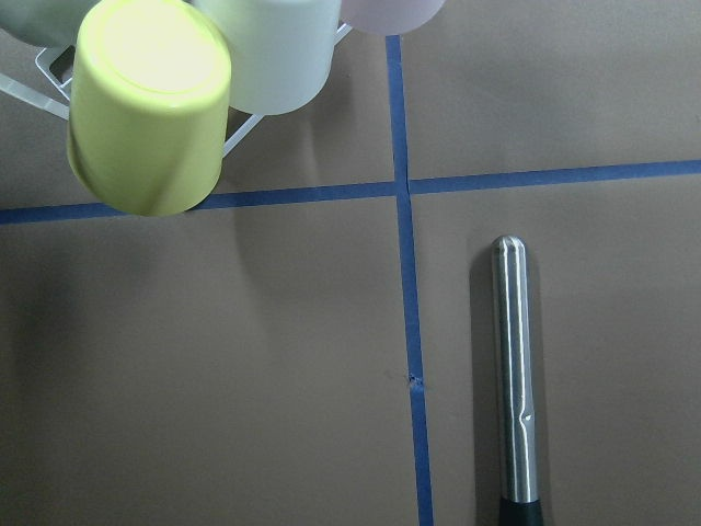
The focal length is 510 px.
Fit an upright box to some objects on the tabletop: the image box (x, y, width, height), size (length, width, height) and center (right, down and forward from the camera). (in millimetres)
silver metal rod: [492, 236, 47, 267]; [174, 23, 18]; [108, 70, 340] mm

